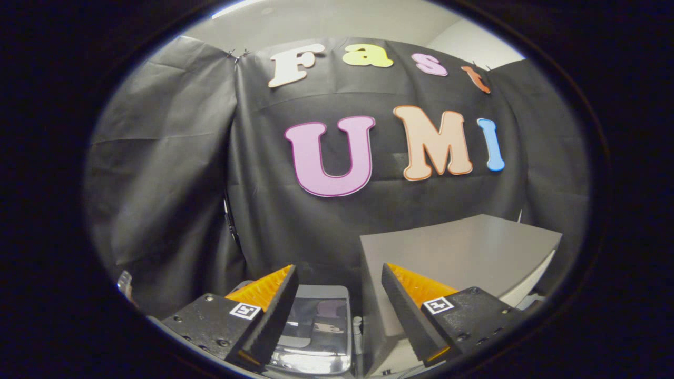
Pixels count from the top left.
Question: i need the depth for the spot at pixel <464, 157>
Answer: ~30.6 cm.

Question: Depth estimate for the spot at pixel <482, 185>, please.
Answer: ~30.7 cm.

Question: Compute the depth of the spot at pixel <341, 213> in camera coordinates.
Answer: ~33.4 cm.

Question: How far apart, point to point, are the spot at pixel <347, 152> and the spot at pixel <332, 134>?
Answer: ~5.3 cm.

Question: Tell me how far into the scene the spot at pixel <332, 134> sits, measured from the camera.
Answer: ~33.6 cm.

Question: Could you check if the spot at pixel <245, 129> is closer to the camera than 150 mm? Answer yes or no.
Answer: No.

